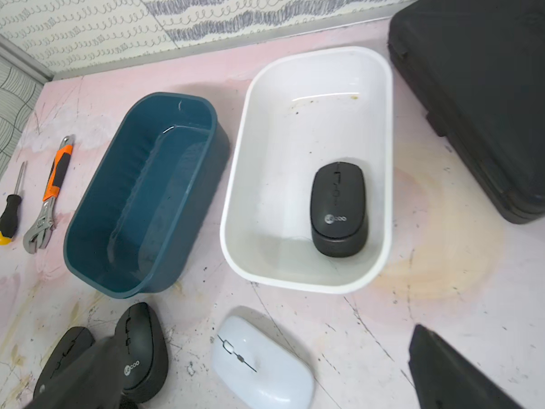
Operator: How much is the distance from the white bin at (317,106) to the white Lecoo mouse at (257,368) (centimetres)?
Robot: 28.8 cm
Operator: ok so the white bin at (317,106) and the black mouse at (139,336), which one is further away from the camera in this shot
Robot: the white bin
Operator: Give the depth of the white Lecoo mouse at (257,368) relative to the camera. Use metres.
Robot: 0.288 m
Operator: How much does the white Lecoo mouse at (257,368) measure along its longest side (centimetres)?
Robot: 10.6 cm
